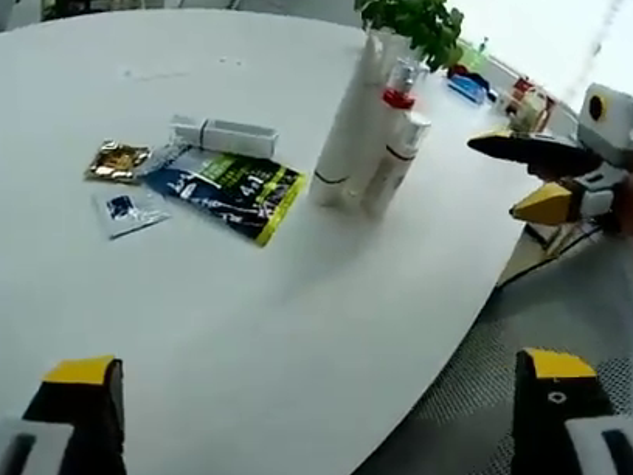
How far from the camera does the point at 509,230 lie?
1.487ft

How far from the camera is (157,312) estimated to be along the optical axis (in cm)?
21.4

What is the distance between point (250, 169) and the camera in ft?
1.142

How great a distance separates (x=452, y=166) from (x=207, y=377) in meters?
0.511

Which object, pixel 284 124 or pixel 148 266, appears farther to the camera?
pixel 284 124

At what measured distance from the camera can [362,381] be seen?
22.8 centimetres

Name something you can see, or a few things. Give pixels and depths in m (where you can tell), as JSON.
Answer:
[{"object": "red-collared pump bottle", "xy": [393, 117], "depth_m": 0.306}, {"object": "round white table", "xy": [17, 241]}, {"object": "dark blue-and-green pouch", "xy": [222, 185], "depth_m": 0.318}, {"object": "gold sachet", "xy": [117, 160], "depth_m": 0.295}, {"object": "mesh chair", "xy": [560, 334]}, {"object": "small blue packet", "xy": [121, 210], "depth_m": 0.259}]

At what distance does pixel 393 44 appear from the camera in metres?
0.244

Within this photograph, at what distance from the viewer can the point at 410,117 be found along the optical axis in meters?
0.290

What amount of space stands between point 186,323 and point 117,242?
95mm

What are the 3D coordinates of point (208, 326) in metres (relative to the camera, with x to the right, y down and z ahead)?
(-0.077, 0.065, 0.221)

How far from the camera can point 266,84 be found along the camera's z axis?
1.772 feet

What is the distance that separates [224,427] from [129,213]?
0.197 meters

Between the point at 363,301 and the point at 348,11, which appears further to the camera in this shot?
the point at 348,11

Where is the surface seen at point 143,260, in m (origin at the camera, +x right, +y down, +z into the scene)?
(-0.138, 0.020, 0.237)

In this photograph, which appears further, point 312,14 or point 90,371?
point 312,14

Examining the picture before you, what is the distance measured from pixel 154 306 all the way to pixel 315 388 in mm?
129

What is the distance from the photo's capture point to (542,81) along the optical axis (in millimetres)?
1722
